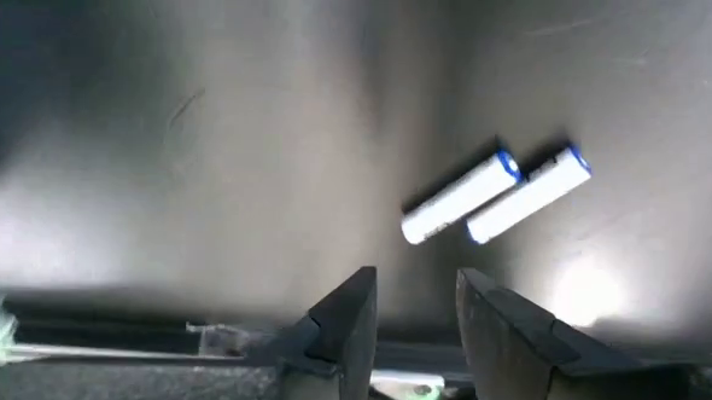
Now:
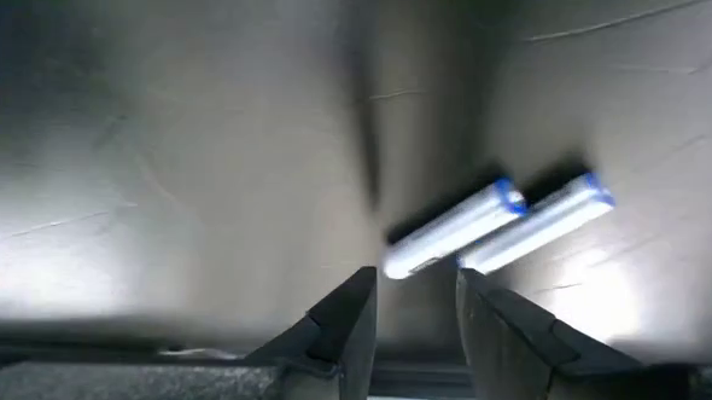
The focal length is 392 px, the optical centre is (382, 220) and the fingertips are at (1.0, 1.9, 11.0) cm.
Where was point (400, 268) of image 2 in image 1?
[415, 233]
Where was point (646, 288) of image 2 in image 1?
[627, 262]
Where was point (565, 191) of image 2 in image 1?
[553, 161]
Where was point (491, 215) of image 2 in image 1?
[493, 182]
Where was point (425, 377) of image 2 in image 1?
[430, 354]
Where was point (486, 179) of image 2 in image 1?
[489, 150]
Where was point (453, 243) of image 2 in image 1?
[461, 209]
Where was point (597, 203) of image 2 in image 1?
[580, 170]
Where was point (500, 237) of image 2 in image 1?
[500, 204]
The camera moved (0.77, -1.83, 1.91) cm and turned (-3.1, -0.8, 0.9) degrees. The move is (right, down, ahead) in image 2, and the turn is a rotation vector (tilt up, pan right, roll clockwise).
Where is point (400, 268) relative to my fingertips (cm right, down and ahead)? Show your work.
In image 1: (415, 233)
Lens distortion: small
Without the rotation = (415, 233) rotated by (3.1, 0.8, -0.9) degrees = (421, 211)
Shift in y = 211 - 268 = -57 px
Pixels from centre = 211 - 220 = -9 px
Depth = (focal length · move down - pixels from centre · move ahead) / shift = (392 · (-1.83) - (-9) · 1.91) / (-57) = (-717.36 - (-17.19)) / (-57) = -700.17 / (-57) = 12.3 cm
Right of the camera = (x - centre x) · depth / focal length = (400 - 382) · 12.3 / 392 = 0.6 cm
Down from the camera = (y - centre y) · depth / focal length = (268 - 220) · 12.3 / 392 = 1.5 cm
From the fingertips = (right, down, depth) - fingertips = (0.6, 1.5, 12.3) - (1.0, 1.9, 11.0) = (-0.4, -0.4, 1.3) cm
Between the fingers? maybe
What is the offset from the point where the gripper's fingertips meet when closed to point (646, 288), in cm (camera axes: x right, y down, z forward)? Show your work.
In image 1: (627, 262)
Lens distortion: small
Without the rotation = (627, 262) rotated by (3.1, 0.8, -0.9) degrees = (634, 237)
Shift in y = 237 - 288 = -51 px
Pixels from centre = 237 - 220 = 17 px
Depth = (focal length · move down - pixels from centre · move ahead) / shift = (392 · (-1.83) - 17 · 1.91) / (-51) = (-717.36 - 32.47) / (-51) = -749.83 / (-51) = 14.7 cm
Right of the camera = (x - centre x) · depth / focal length = (646 - 382) · 14.7 / 392 = 9.9 cm
Down from the camera = (y - centre y) · depth / focal length = (288 - 220) · 14.7 / 392 = 2.5 cm
From the fingertips = (right, down, depth) - fingertips = (9.9, 2.5, 14.7) - (1.0, 1.9, 11.0) = (8.9, 0.6, 3.7) cm
Between the fingers? no
